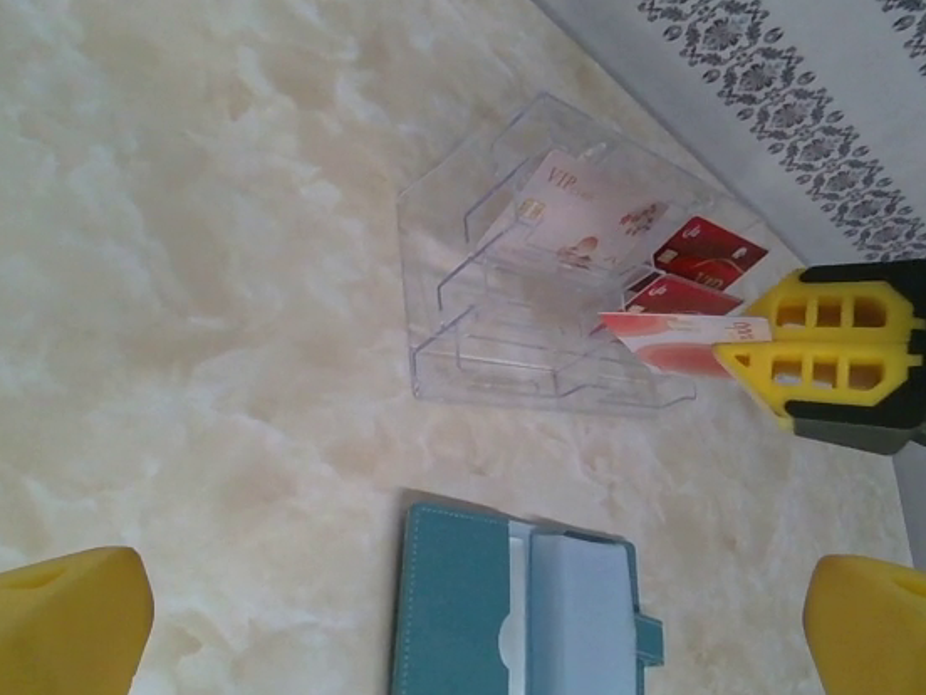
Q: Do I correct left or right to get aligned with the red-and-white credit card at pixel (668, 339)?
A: Right.
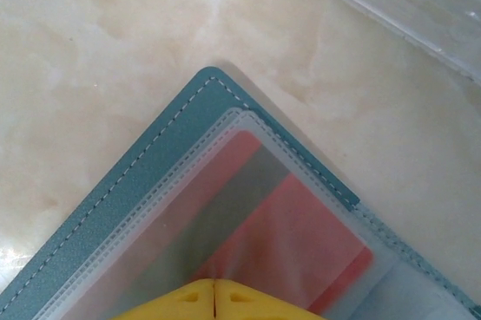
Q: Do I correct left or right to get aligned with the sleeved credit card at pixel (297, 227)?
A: Right.
